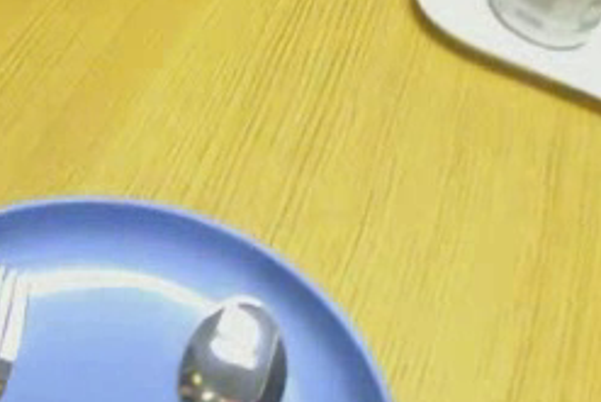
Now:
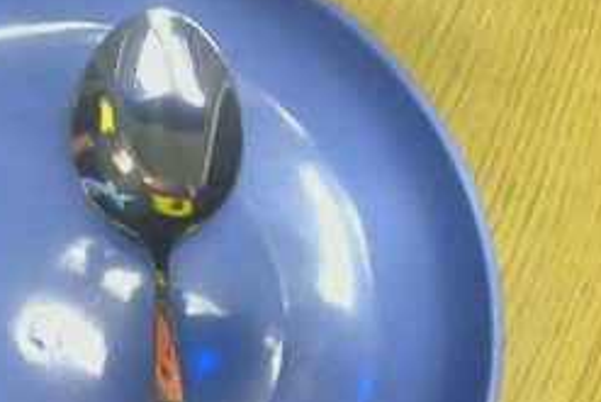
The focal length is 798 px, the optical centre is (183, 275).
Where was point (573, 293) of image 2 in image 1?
out of view
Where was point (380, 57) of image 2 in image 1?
[297, 283]
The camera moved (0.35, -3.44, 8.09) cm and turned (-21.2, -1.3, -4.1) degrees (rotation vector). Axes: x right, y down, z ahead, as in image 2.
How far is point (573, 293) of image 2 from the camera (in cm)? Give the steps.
Match in image 1: out of view, so can't triangulate
Depth: about 19.3 cm
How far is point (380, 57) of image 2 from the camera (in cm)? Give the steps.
Match in image 1: (297, 283)
Lens distortion: too large to triangulate
Depth: about 16.8 cm
